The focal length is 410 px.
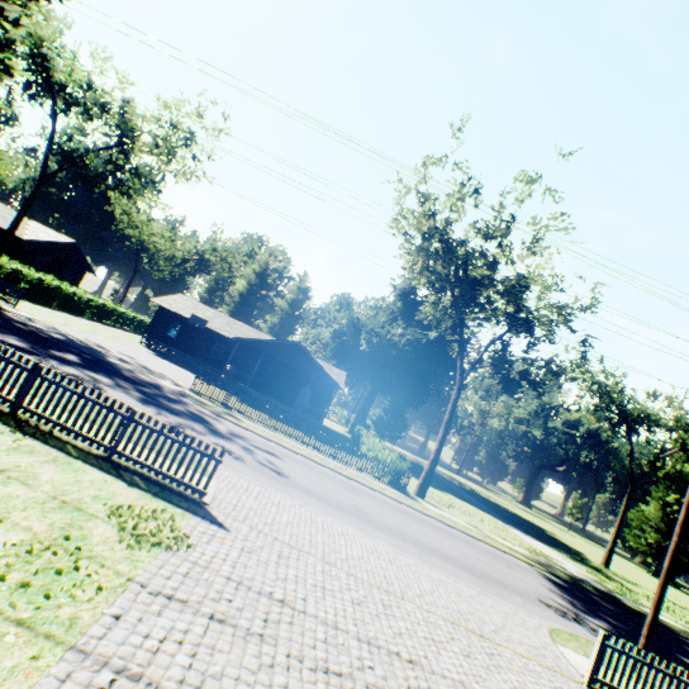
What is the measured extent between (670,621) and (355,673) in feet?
98.0

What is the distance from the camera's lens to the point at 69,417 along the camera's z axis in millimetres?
9672

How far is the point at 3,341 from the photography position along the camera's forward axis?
15.8 metres

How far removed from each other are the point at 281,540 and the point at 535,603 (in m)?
10.9

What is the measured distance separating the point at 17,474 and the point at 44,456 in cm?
116

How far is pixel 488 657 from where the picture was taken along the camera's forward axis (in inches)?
349

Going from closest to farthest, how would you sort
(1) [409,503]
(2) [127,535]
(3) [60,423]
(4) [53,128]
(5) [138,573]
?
(5) [138,573] < (2) [127,535] < (3) [60,423] < (1) [409,503] < (4) [53,128]

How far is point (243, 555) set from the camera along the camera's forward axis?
8167 millimetres

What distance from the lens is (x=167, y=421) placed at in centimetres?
1577

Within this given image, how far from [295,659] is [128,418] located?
255 inches

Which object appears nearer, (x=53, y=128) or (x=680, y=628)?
(x=680, y=628)

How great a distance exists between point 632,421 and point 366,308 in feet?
116

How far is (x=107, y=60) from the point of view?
88.6 ft

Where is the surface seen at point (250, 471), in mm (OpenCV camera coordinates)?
(-3307, 4424, 14167)

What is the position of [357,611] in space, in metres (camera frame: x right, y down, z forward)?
(0.25, 5.28, 8.15)

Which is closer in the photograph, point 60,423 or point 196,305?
point 60,423

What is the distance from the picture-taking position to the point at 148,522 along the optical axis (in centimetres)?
764

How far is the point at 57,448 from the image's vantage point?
8.87 meters

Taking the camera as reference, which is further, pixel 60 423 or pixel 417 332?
pixel 417 332

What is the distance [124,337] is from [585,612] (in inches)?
1619

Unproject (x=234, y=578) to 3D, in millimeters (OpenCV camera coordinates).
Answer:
(-1942, 4114, 7212)

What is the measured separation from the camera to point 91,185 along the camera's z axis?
28.6 meters

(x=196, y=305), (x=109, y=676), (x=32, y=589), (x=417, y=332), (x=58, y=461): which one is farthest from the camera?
(x=417, y=332)
